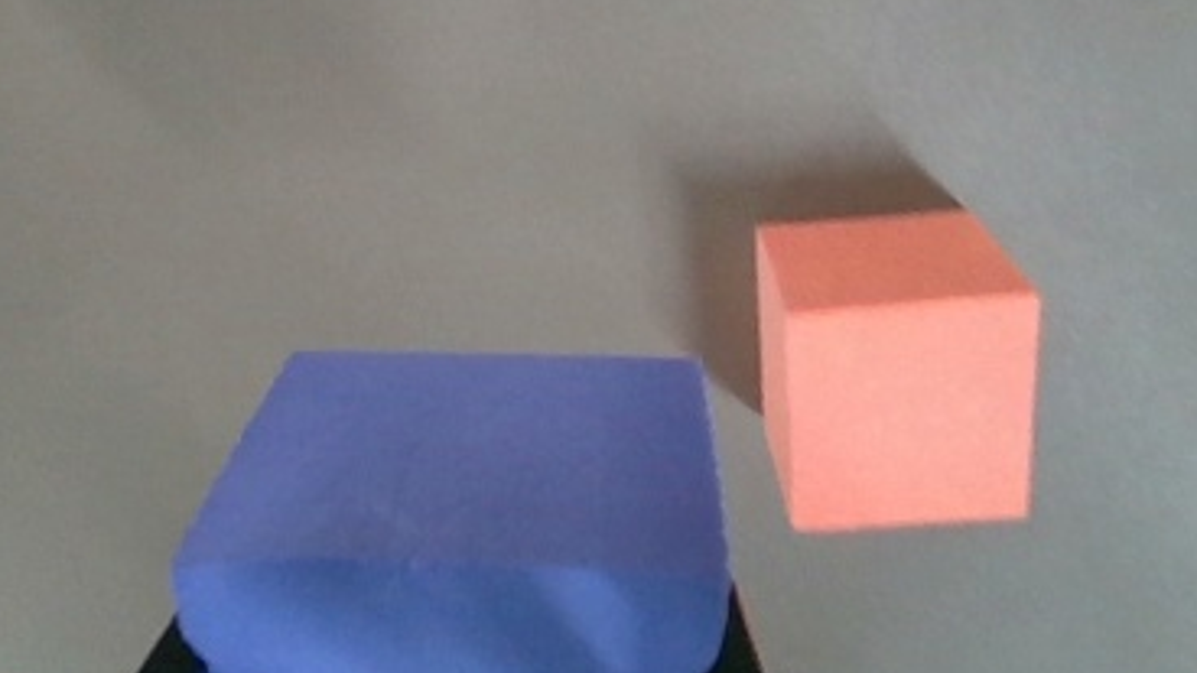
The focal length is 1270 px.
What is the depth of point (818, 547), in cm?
39.1
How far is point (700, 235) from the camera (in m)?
0.359
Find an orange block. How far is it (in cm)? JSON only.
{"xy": [899, 323], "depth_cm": 30.1}
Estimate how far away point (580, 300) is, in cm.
36.6
